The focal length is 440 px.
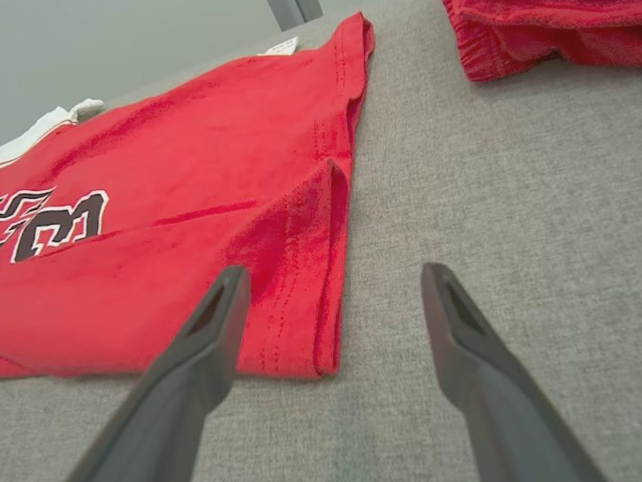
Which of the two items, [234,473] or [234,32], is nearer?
[234,473]

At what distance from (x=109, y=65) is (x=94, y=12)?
83 mm

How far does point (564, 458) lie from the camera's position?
0.201ft

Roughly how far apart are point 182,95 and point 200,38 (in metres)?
0.433

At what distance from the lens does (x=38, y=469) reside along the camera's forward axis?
164 mm

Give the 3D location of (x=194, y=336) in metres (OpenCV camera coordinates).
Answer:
(-0.024, 0.018, 0.082)

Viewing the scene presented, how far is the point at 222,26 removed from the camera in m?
0.646

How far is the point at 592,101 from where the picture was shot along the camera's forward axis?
16.6cm

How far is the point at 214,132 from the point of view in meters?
0.253

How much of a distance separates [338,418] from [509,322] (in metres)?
0.059

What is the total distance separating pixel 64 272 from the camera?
20.5 cm

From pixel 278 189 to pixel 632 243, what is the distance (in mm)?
132

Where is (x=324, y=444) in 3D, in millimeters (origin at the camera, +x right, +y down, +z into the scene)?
(1, 61, 130)

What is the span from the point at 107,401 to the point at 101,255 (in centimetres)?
6.8

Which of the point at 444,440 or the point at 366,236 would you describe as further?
the point at 366,236

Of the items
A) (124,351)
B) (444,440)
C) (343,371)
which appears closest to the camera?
(444,440)

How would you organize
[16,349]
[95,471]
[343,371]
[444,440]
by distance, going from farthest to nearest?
[16,349]
[343,371]
[444,440]
[95,471]

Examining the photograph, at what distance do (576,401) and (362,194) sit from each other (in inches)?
4.11

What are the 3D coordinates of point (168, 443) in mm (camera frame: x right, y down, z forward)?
(-23, 30, 64)

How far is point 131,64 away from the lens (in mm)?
696

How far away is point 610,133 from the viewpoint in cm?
15.5

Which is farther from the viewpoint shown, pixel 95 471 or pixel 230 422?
pixel 230 422

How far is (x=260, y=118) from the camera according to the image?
244mm
